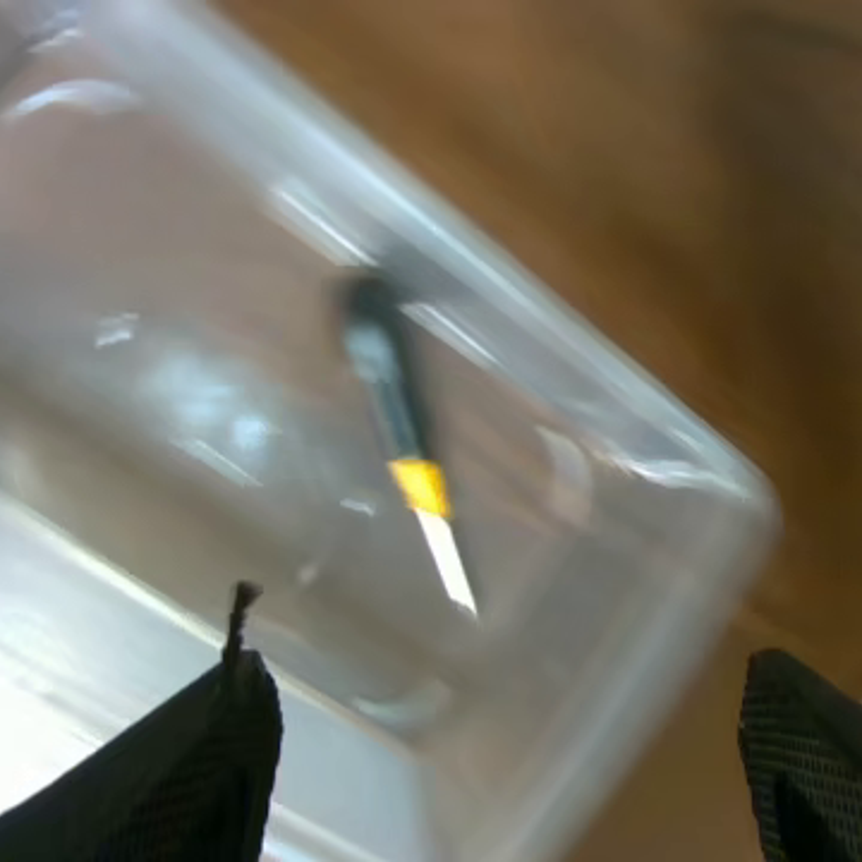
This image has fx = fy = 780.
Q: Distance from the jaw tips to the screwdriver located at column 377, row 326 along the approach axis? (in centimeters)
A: Estimated 24.6 cm.
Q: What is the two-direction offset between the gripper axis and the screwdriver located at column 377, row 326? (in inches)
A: It's 2.2 in to the left and 1.1 in down in the gripper's frame.
